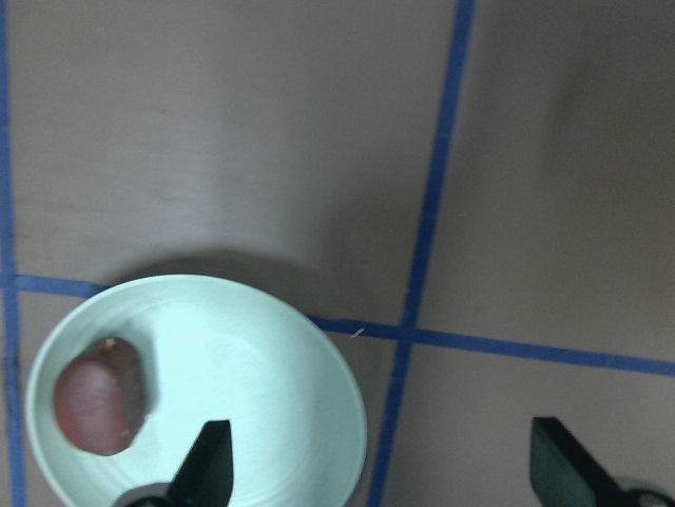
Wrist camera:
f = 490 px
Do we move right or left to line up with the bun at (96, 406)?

Left

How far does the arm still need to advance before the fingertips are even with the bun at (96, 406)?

0.106 m

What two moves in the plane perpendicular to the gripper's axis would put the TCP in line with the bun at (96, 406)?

Left by 0.147 m and down by 0.037 m

